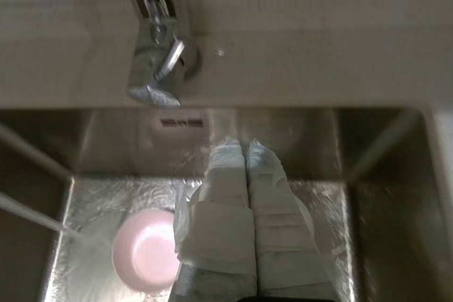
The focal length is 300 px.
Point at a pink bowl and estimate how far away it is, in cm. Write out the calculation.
Position in the image: (141, 256)
Edges: (140, 211), (148, 293)
Apparent size = √((148 − 140)² + (293 − 211)²) = 82 px
Actual size ≈ 12.0 cm
Depth = focal length × actual size ÷ apparent size = 300 × 12.0 ÷ 82 = 43.9 cm
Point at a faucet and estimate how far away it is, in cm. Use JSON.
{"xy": [160, 56], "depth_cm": 26.2}
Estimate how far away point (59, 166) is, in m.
0.51
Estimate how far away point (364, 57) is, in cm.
32.4
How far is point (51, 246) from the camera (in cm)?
50.4
